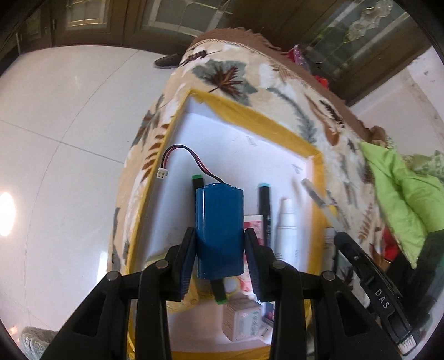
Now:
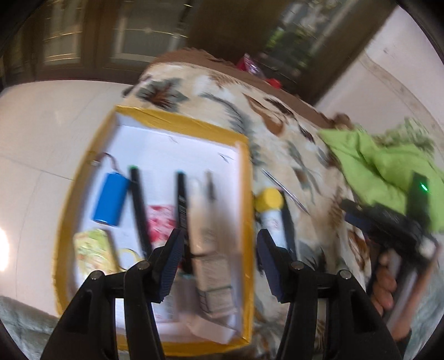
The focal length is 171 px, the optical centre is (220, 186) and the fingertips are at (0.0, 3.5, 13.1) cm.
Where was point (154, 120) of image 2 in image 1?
[234, 114]
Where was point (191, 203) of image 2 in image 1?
[279, 222]
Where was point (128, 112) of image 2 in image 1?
[206, 99]
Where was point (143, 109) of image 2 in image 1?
[222, 99]
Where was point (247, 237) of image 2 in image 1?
[316, 258]
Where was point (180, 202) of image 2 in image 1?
[265, 219]
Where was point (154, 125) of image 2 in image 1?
[233, 120]
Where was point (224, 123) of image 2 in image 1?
[295, 127]
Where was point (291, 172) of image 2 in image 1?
[342, 187]
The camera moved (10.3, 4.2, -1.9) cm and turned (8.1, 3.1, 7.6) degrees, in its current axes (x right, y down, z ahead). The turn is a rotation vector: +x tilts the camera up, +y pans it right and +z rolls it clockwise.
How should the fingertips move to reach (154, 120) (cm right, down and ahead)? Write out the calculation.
In image 1: (234, 114)
Lens distortion: too large to triangulate
Depth ~ 24.4 cm
Right of the camera ~ -10.6 cm
Down from the camera ~ -10.7 cm
From the fingertips = (right, down, depth) - fingertips = (-10.6, -10.7, 24.4) - (0.0, 3.5, 13.1) = (-10.6, -14.2, 11.3) cm
Between the fingers? no
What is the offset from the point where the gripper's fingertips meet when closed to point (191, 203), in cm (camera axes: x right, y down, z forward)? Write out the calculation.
In image 1: (279, 222)
Lens distortion: small
With the camera's turn undone = (279, 222) rotated by (-8.1, -3.1, -7.6) degrees = (277, 239)
Parallax in x = 277 - 191 = 86 px
Pixels from centre = 277 - 220 = 57 px
Depth = (focal length * move right - pixels from centre * move ahead) / parallax = (171 * 10.3 - 57 * (-1.9)) / 86 = (1761.3 - (-108.3)) / 86 = 1869.6 / 86 = 21.7 cm
Right of the camera = (x - centre x) * depth / focal length = (191 - 220) * 21.7 / 171 = -3.7 cm
Down from the camera = (y - centre y) * depth / focal length = (203 - 186) * 21.7 / 171 = 2.2 cm
From the fingertips = (right, down, depth) - fingertips = (-3.7, 2.2, 21.7) - (0.0, 3.5, 13.1) = (-3.7, -1.3, 8.6) cm
Between the fingers? no
